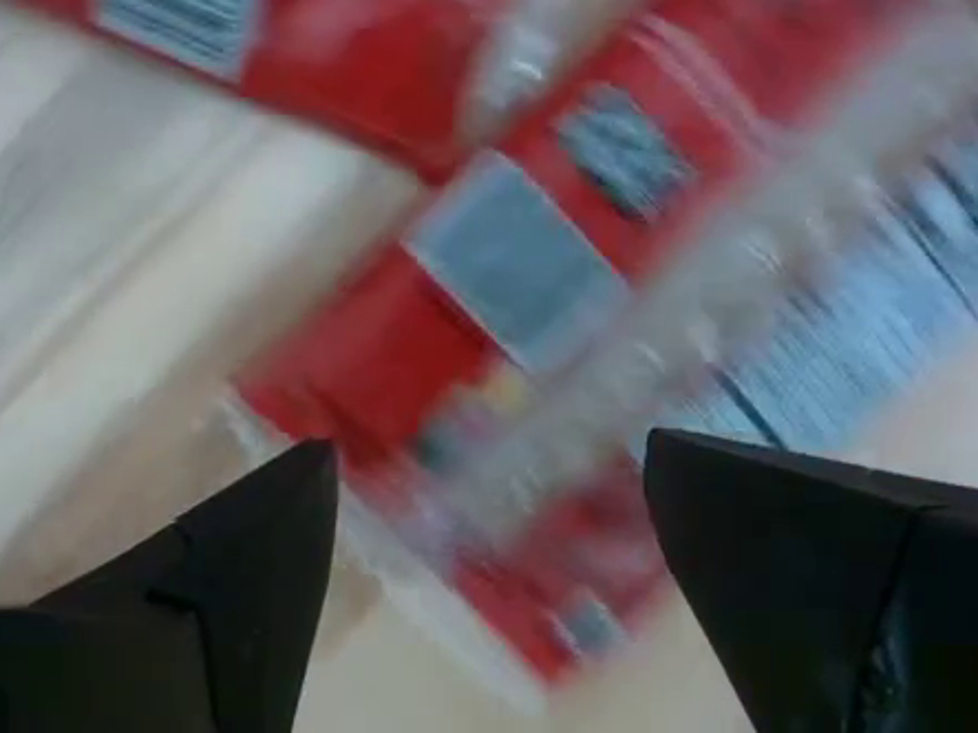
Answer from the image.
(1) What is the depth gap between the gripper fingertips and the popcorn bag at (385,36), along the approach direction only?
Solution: about 56 millimetres
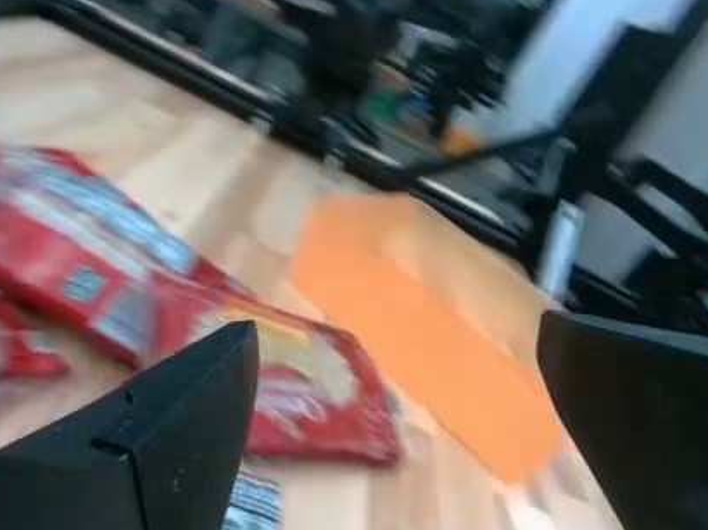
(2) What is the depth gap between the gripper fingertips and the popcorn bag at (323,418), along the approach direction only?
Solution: about 180 millimetres
